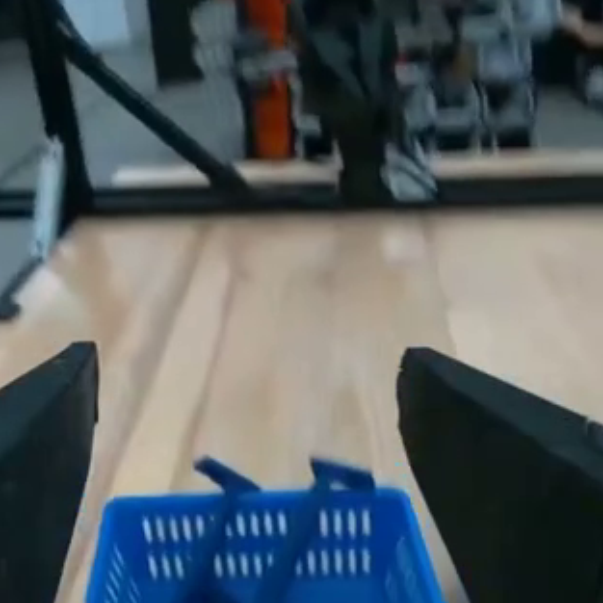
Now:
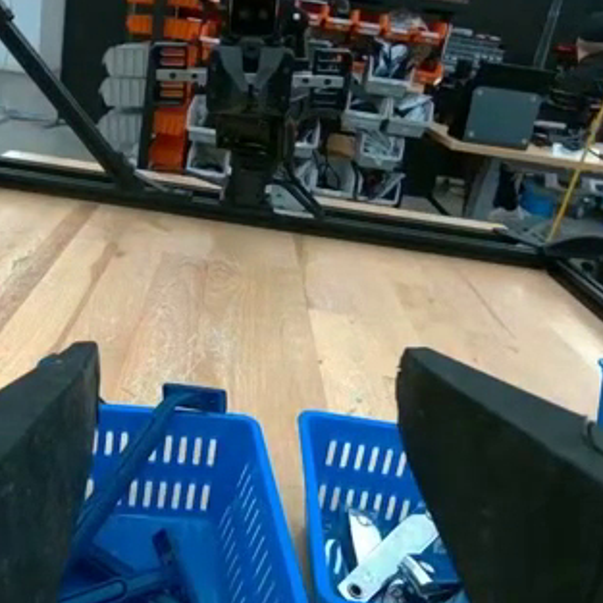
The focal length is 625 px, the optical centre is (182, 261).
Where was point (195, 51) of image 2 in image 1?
[282, 4]
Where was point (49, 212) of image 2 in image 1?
[169, 240]
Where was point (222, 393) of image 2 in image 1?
[370, 471]
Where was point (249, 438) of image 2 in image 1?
[401, 511]
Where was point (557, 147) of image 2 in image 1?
out of view
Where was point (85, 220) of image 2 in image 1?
[205, 242]
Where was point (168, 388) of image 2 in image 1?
[318, 465]
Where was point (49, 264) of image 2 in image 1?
[180, 303]
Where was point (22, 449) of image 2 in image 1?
on the gripper
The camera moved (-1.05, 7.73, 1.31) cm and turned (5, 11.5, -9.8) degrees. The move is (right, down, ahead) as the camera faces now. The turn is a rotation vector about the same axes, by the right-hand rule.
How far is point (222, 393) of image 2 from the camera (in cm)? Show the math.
In image 1: (370, 471)
Lens distortion: small
Corrected for the turn = (370, 471) rotated by (-5, -11.5, 9.8) degrees = (201, 544)
Disparity in y = 544 - 393 = 151 px
Pixels from centre = 544 - 261 = 283 px
Depth = (focal length × move down - pixels from centre × move ahead) / disparity = (625 × 7.73 - 283 × 1.31) / 151 = (4831.25 - 370.73) / 151 = 4460.52 / 151 = 29.5 cm
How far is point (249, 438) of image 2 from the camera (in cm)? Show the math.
In image 1: (401, 511)
Lens distortion: small
Corrected for the turn = (401, 511) rotated by (-5, -11.5, 9.8) degrees = (225, 588)
Disparity in y = 588 - 438 = 150 px
Pixels from centre = 588 - 261 = 327 px
Depth = (focal length × move down - pixels from centre × move ahead) / disparity = (625 × 7.73 - 327 × 1.31) / 150 = (4831.25 - 428.37) / 150 = 4402.88 / 150 = 29.4 cm
